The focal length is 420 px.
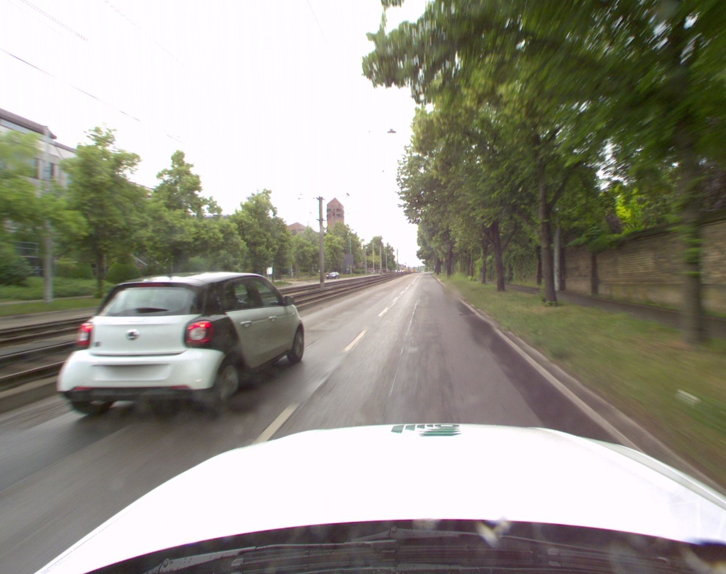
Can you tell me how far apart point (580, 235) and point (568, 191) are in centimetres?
498

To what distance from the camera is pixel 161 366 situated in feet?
12.7

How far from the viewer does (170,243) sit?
3512 centimetres

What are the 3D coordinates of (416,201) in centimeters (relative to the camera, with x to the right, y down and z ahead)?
(282, -433, 2104)

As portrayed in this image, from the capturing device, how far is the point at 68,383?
3854 mm

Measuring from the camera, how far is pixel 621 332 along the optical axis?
7.31m

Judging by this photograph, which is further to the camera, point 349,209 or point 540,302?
point 349,209

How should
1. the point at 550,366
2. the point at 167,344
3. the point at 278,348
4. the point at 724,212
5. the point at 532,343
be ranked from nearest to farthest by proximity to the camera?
the point at 167,344 < the point at 550,366 < the point at 278,348 < the point at 532,343 < the point at 724,212

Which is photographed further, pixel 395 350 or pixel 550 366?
pixel 395 350

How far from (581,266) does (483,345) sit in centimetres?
1375

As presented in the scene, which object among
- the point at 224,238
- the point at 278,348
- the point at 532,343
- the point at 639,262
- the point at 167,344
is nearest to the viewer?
the point at 167,344

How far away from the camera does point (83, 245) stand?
27290mm

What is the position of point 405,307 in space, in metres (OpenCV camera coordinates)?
(1.72, 0.75, 16.04)

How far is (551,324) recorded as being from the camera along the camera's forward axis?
852 centimetres

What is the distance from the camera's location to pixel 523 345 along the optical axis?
23.7 feet

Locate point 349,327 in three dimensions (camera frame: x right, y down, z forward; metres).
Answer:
(-0.26, 1.02, 10.94)

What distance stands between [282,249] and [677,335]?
163 ft

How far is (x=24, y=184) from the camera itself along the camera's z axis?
21.0m

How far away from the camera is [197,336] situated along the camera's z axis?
431 cm

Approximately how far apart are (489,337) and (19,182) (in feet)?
74.3

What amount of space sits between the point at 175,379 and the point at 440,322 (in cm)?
821

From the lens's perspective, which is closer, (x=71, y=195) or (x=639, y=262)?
(x=639, y=262)

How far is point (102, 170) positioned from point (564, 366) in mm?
28151
